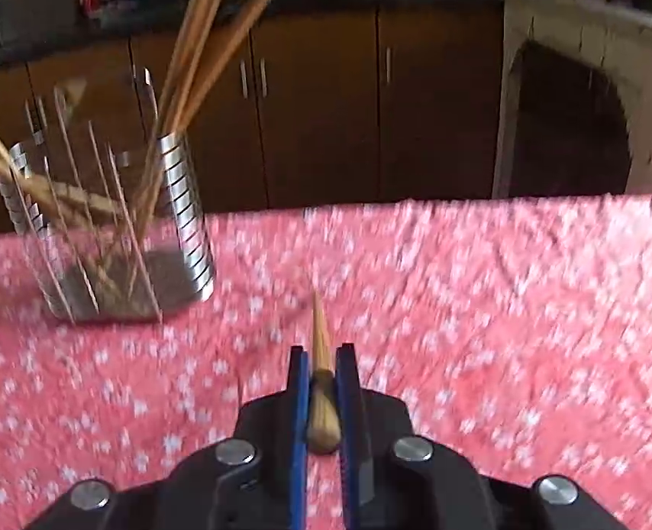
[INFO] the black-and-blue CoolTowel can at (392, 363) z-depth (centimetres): not found
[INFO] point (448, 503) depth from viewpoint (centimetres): 7
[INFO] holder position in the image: (118, 237)
